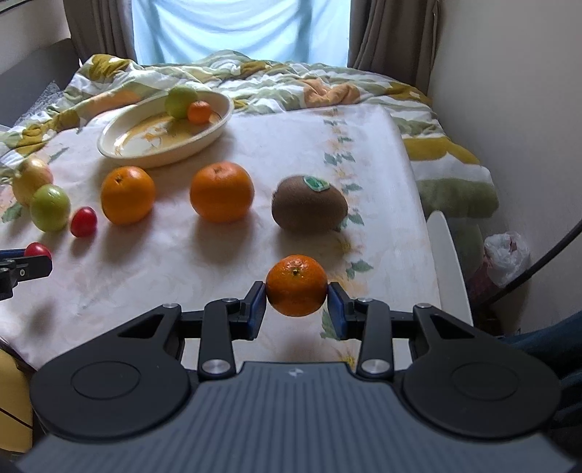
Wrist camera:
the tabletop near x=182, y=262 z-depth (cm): 20.6
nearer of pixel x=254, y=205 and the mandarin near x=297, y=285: mandarin near x=297, y=285
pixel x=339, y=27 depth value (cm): 118.9
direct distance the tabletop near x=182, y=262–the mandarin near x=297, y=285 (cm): 12.0
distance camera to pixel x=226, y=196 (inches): 8.3
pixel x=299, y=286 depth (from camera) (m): 0.129
